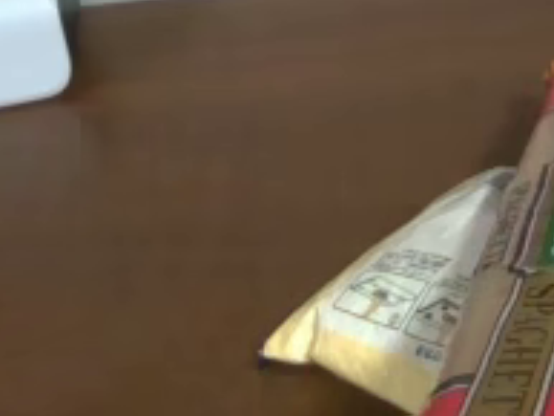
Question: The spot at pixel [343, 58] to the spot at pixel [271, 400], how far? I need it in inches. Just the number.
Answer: 9.6

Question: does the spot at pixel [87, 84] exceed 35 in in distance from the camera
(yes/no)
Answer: No.

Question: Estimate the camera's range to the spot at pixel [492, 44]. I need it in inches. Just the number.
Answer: 20.1

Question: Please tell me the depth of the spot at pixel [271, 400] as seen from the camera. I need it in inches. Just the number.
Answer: 13.2

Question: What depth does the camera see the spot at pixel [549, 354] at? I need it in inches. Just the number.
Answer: 8.1

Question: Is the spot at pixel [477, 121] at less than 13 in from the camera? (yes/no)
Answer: No.

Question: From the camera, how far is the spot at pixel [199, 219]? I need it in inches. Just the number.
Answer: 16.7

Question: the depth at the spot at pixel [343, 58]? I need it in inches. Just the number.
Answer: 20.6

